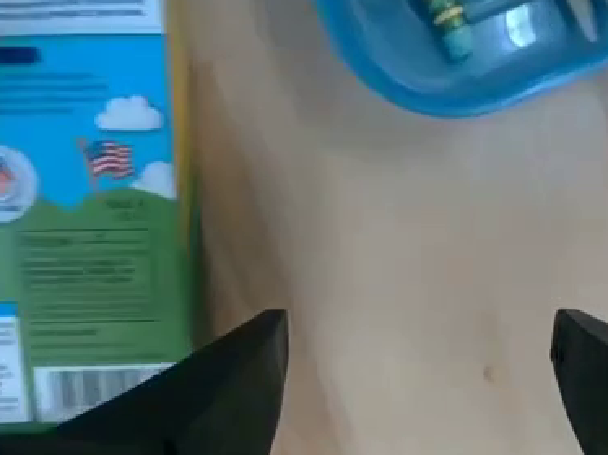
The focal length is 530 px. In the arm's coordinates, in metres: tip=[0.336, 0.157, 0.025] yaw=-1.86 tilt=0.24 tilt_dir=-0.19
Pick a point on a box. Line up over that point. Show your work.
Box: at (5, 358)
Where the gripper would land: (418, 296)
Gap right in the picture: about -0.086 m
Gap up in the picture: about -0.005 m
Picture right, in the arm's axes = (cos(yaw), sin(yaw)) = (cos(-1.86), sin(-1.86)) = (-0.285, -0.958)
Picture up, in the arm's axes = (-sin(yaw), cos(yaw)) = (0.958, -0.285)
Move = gap right * picture right + gap up * picture up = -0.086 * (-0.285, -0.958) + (-0.005) * (0.958, -0.285) = (0.020, 0.084) m
Target = tip + move = (0.336, 0.157) + (0.020, 0.084) = (0.356, 0.241) m
Distance to move = sqrt(0.020^2 + 0.084^2) = 0.086 m
Already lined up (within 0.02 m)? 0.086 >= 0.02, so no
